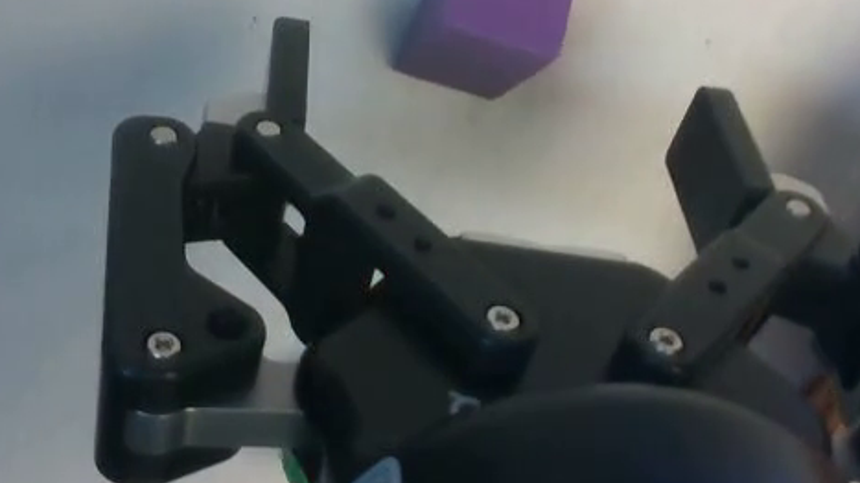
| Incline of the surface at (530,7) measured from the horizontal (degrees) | 45 |
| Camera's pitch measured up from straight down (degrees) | 38 |
